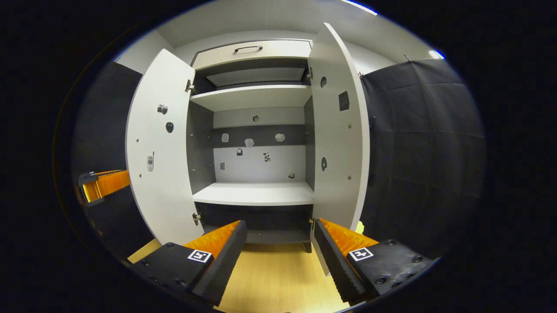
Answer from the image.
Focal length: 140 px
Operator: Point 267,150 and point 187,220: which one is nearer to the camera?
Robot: point 187,220
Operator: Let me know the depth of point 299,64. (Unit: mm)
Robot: 444mm
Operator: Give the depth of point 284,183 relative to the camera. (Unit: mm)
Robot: 659mm
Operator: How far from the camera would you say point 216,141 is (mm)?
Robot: 682mm
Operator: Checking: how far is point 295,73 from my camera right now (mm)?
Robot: 553mm
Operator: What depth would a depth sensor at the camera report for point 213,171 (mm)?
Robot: 676mm
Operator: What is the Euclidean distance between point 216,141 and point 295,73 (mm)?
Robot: 567mm
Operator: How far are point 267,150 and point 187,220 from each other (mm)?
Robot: 515mm
